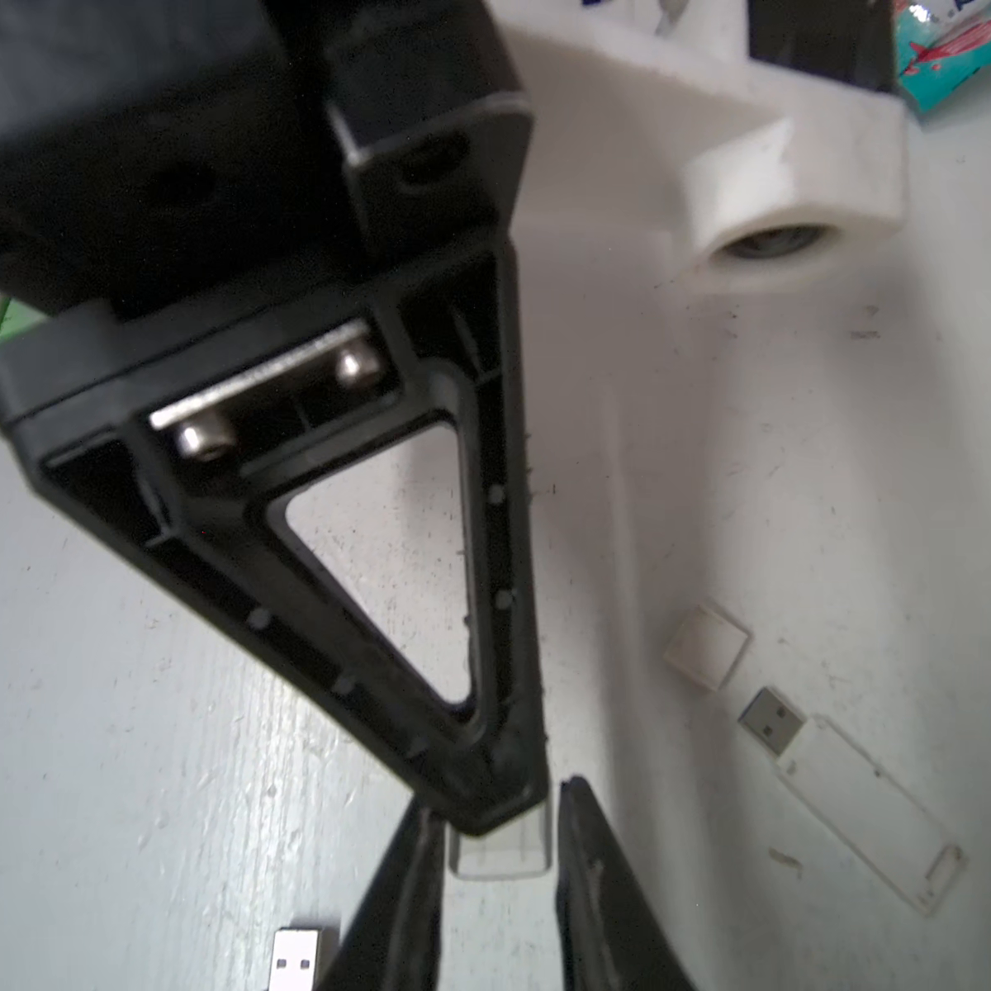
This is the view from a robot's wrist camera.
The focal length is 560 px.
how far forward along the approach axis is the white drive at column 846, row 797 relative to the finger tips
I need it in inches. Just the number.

1.3

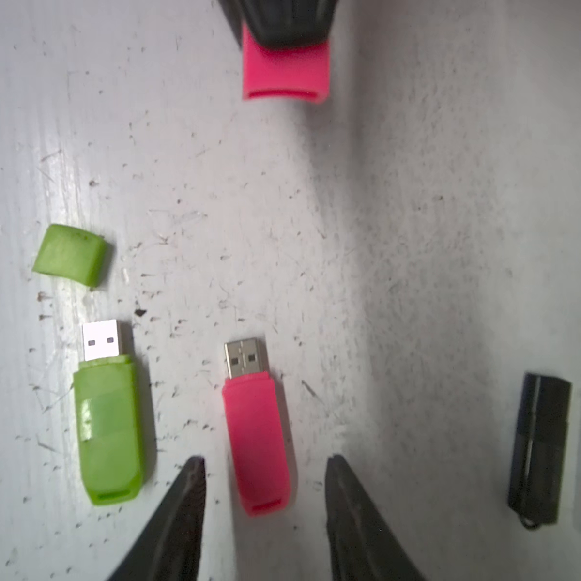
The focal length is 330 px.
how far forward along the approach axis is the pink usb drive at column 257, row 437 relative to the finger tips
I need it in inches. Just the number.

0.7

